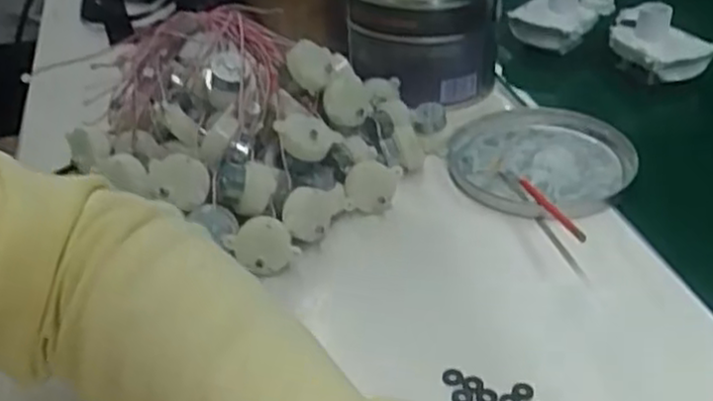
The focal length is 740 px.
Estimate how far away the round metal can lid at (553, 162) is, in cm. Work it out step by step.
Edge pixels: (447, 162), (638, 162)
Real size ≈ 14.1 cm
Size in pixels = 638 − 447 = 191 px
Depth = focal length × real size ÷ size in pixels = 740 × 14.1 ÷ 191 = 54.6 cm
